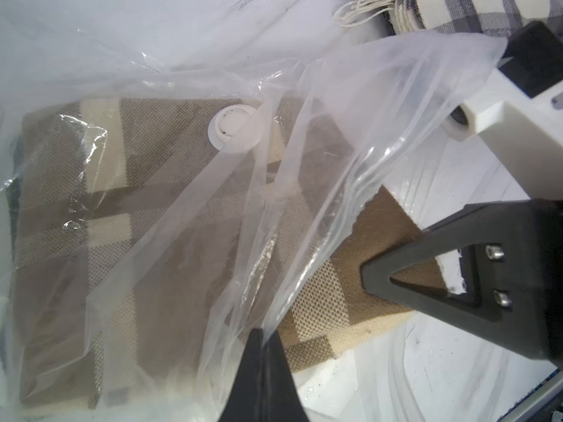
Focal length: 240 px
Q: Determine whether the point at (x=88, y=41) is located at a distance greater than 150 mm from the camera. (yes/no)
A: Yes.
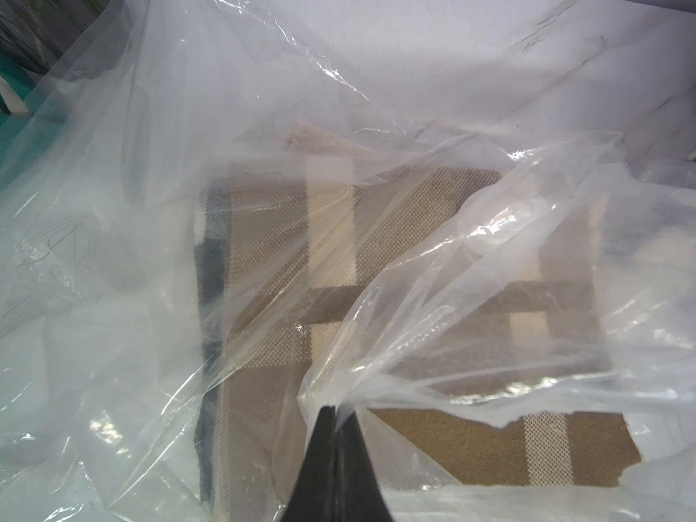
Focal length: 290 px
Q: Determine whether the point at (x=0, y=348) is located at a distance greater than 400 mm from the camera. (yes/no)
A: No.
